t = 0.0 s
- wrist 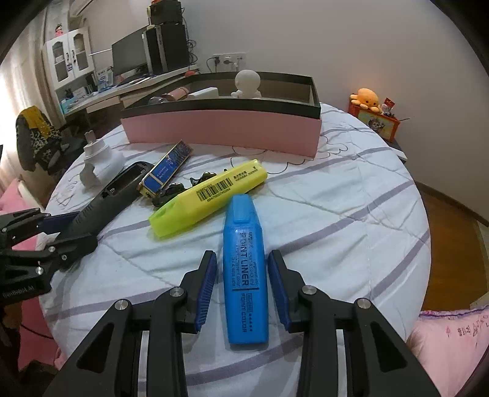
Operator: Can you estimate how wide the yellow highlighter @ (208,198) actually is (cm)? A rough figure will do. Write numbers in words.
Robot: Three centimetres.
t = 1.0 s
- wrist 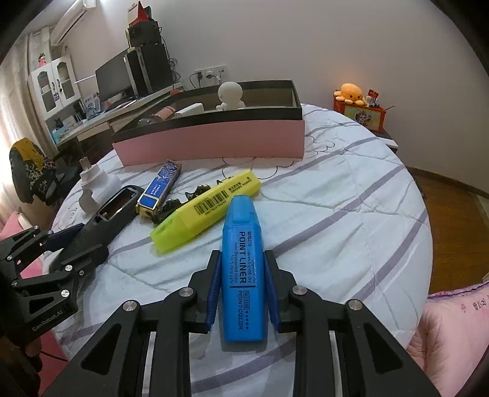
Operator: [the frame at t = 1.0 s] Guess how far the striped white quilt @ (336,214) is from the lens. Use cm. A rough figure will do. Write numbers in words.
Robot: Fourteen centimetres.
